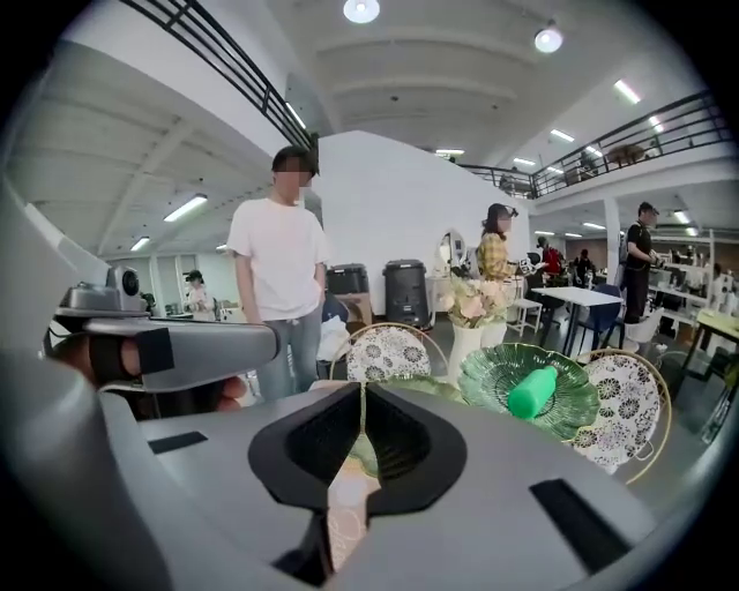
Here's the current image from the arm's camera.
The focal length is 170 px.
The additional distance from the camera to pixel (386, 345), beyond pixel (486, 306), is 0.54 m.
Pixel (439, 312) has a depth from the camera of 3.02 m.
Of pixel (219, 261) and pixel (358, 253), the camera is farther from pixel (219, 261).
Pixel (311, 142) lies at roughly 2.59 m from the camera.
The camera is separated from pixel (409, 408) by 0.07 m.
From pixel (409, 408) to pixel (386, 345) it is 0.84 m.
